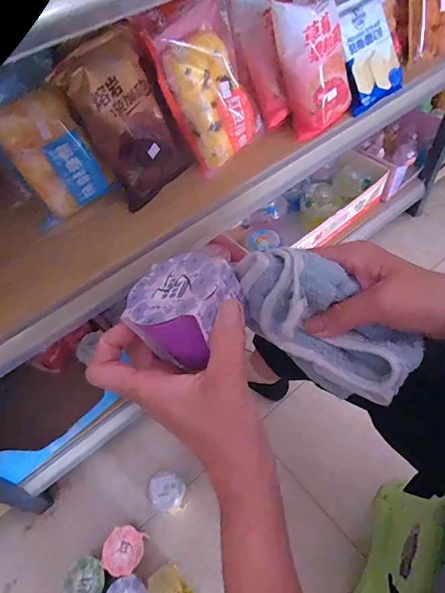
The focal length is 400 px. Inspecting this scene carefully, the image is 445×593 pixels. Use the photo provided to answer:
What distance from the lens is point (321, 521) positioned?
0.71m

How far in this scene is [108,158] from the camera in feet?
1.79

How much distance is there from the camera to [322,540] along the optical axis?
2.264 ft

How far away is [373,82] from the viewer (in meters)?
0.64

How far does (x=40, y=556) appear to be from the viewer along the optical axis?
2.319 ft

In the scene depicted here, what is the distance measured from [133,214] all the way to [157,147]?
0.10m

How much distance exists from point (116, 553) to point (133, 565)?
3.6 centimetres

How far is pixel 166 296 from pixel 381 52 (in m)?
0.62

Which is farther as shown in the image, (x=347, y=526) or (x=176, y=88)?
(x=347, y=526)

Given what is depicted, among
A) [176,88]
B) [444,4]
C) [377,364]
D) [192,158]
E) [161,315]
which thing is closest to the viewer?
[161,315]

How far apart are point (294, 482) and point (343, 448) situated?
113 mm

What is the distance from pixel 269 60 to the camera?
0.61 m

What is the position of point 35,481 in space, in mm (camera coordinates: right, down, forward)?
(-314, 311, 664)

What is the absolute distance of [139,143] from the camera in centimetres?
53.1

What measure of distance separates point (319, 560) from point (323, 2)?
86.0 centimetres

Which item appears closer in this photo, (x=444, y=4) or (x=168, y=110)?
(x=168, y=110)

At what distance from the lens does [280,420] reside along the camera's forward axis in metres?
0.79

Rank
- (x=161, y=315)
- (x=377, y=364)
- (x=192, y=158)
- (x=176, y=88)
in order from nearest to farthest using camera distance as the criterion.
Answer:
(x=161, y=315) → (x=377, y=364) → (x=176, y=88) → (x=192, y=158)

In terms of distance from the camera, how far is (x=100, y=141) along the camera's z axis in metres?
0.54

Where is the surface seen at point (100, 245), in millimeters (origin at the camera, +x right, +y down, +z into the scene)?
(-174, -73, 564)

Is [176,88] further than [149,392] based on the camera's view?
Yes

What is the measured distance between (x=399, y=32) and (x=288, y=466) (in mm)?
817

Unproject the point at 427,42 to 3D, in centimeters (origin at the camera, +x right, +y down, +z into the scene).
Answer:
(36.4, -45.1, 70.3)
